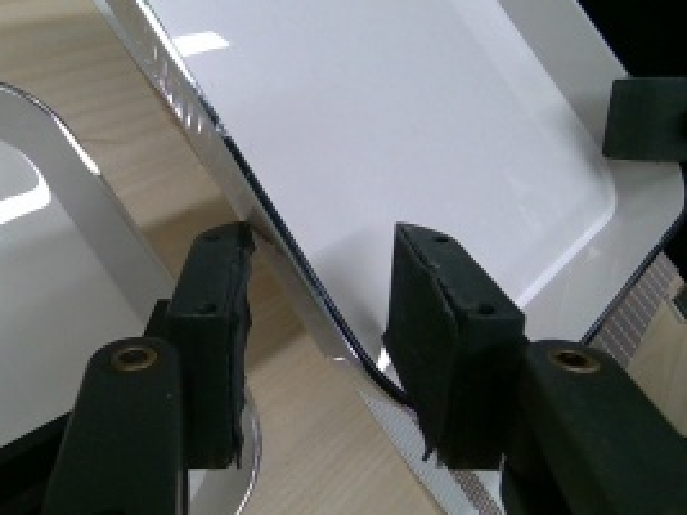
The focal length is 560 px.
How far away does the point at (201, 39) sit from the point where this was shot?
130 millimetres

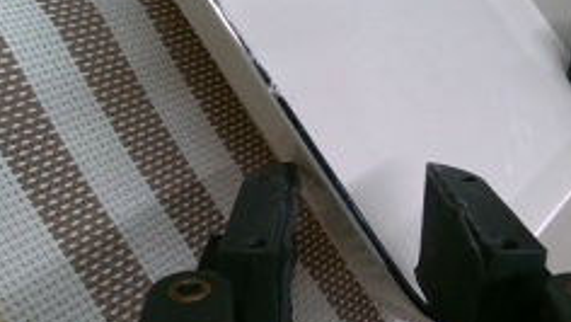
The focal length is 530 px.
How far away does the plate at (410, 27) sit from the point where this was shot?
163 millimetres

